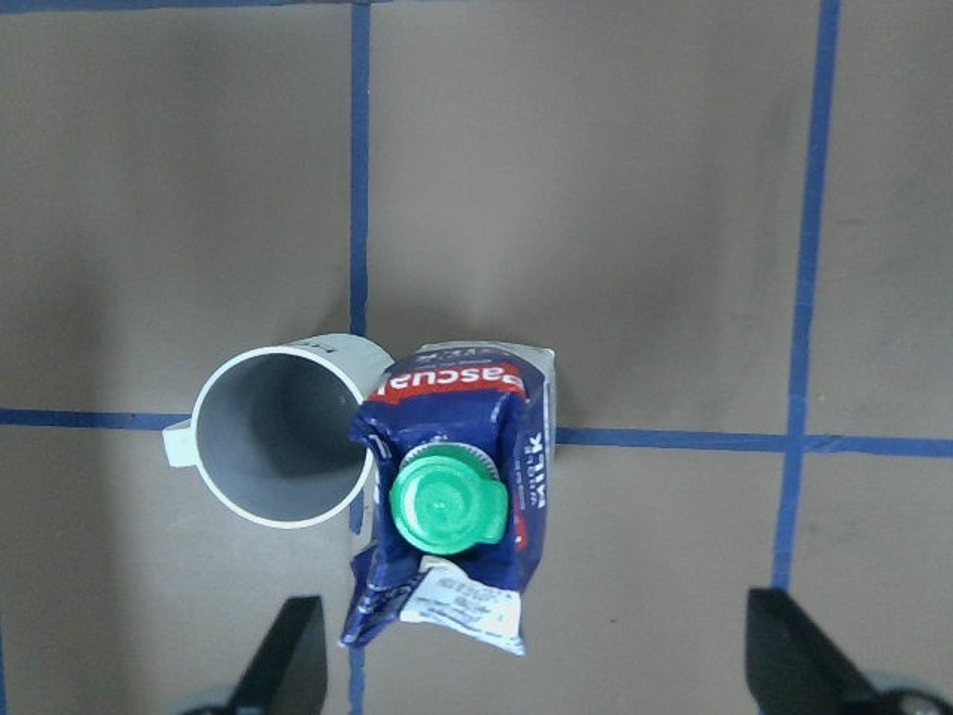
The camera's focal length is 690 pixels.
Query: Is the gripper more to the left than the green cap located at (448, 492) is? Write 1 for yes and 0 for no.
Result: 0
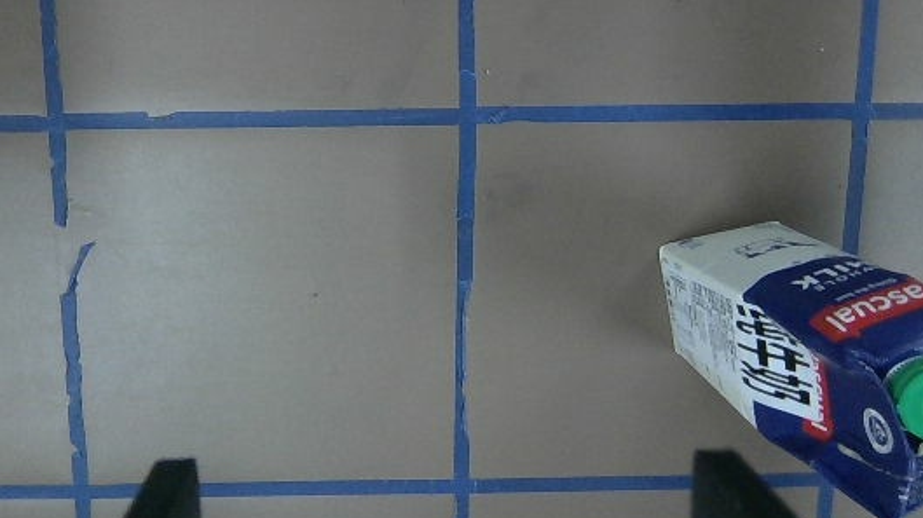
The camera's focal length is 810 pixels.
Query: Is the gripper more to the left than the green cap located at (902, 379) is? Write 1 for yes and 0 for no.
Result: 1
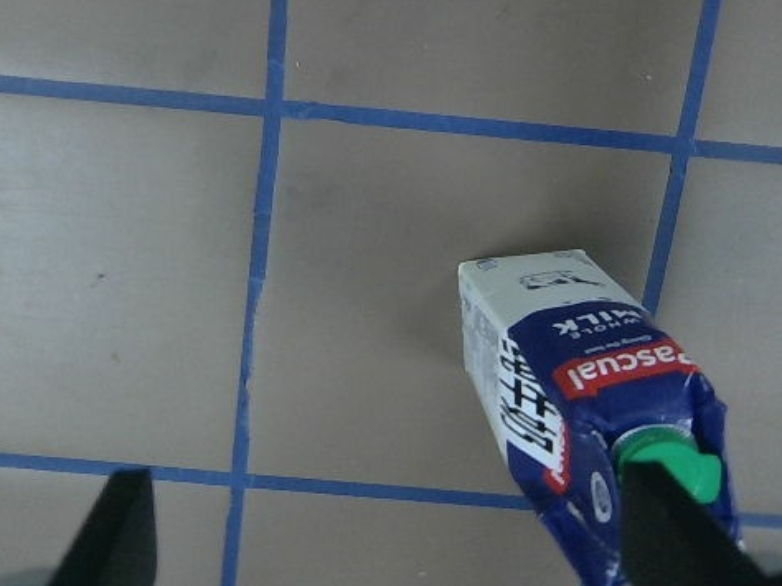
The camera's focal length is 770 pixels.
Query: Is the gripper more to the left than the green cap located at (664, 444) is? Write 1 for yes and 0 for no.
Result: 1
